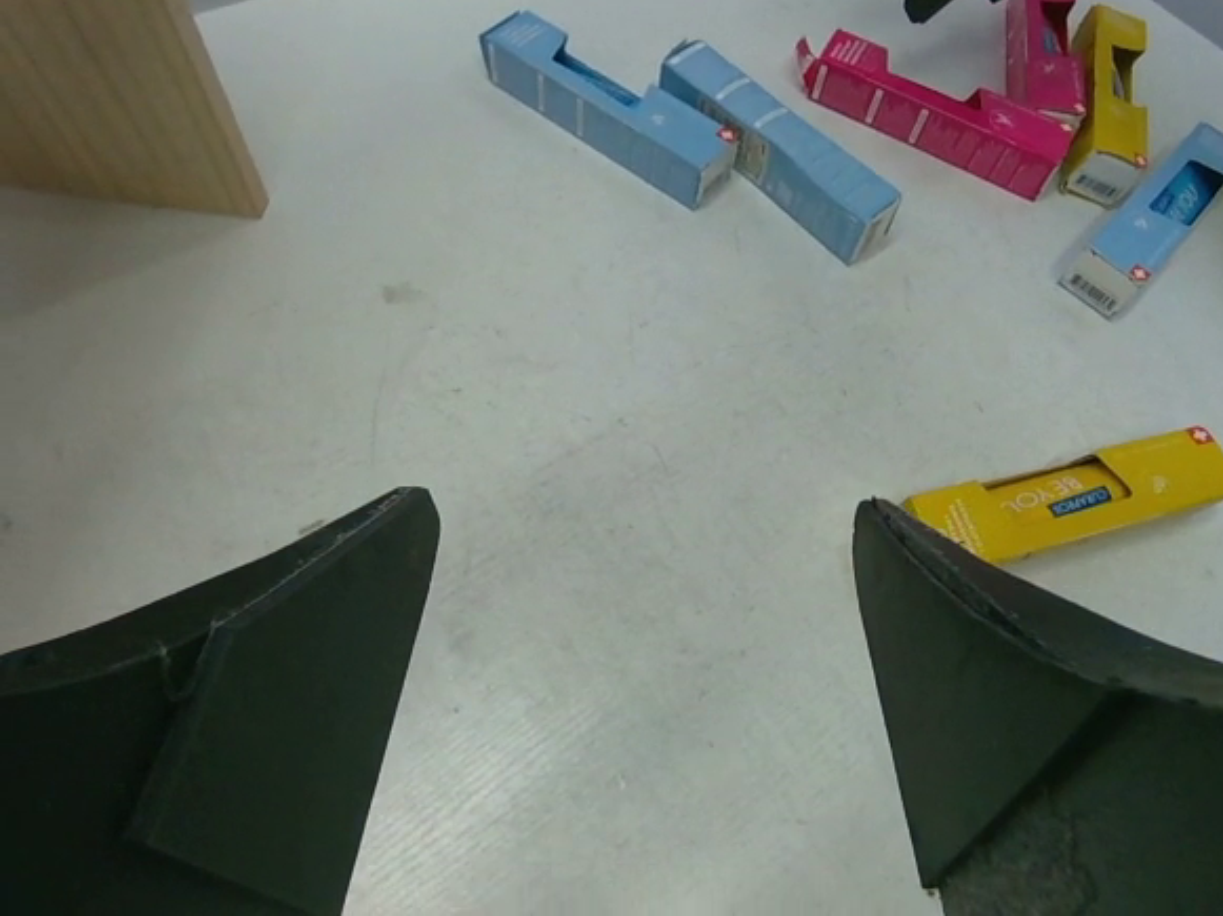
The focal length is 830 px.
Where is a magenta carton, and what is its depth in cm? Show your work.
Location: (1045, 78)
Edges: (1007, 49), (1068, 49)
Size in pixels = 1068 - 1007 = 61 px
Physical size ≈ 3.9 cm
Distance from the camera = focal length × physical size / size in pixels = 830 × 3.9 / 61 = 53.1 cm
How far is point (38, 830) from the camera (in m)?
0.060
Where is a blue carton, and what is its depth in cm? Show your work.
Location: (653, 135)
Edges: (486, 31), (724, 178)
Size in pixels = √((724 - 486)² + (178 - 31)²) = 280 px
Physical size ≈ 16.6 cm
Distance from the camera = focal length × physical size / size in pixels = 830 × 16.6 / 280 = 49.2 cm
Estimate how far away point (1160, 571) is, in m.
0.393
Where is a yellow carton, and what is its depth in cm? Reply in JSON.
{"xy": [1139, 483], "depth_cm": 37.5}
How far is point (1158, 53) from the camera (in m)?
0.603
